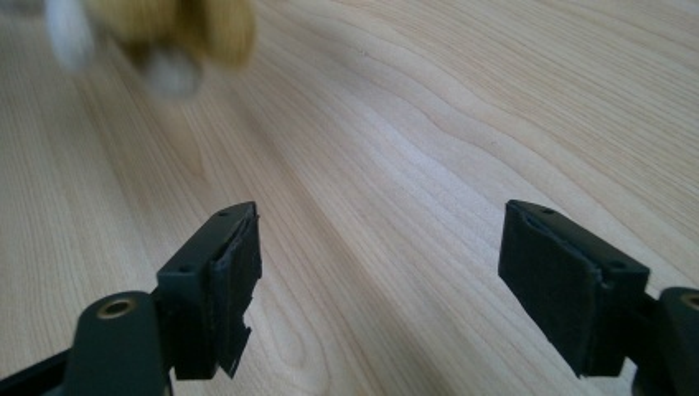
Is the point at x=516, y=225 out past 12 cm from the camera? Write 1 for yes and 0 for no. 0
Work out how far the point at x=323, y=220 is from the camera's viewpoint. Looks like 15.9 cm.
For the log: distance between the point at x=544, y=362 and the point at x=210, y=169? The distance is about 16.6 cm.
